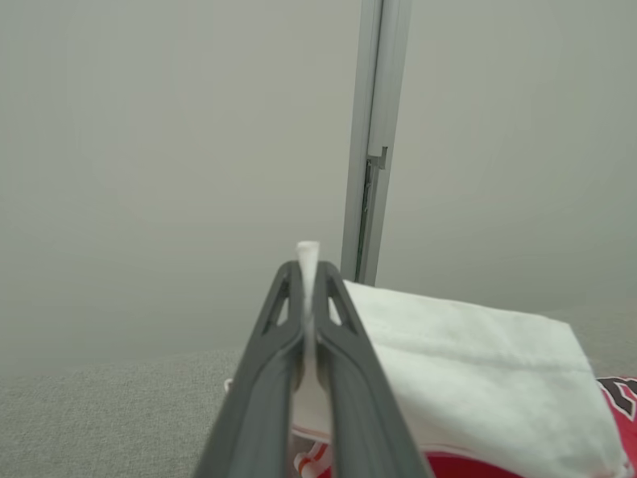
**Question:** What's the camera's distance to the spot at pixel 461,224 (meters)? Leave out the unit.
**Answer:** 0.673

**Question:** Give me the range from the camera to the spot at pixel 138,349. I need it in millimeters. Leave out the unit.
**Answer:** 614

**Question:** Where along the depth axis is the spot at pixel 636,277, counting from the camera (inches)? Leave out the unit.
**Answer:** 31.5

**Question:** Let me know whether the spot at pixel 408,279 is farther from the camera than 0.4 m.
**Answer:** yes

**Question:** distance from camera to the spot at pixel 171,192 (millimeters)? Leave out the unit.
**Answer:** 548

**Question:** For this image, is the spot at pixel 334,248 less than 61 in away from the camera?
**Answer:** yes

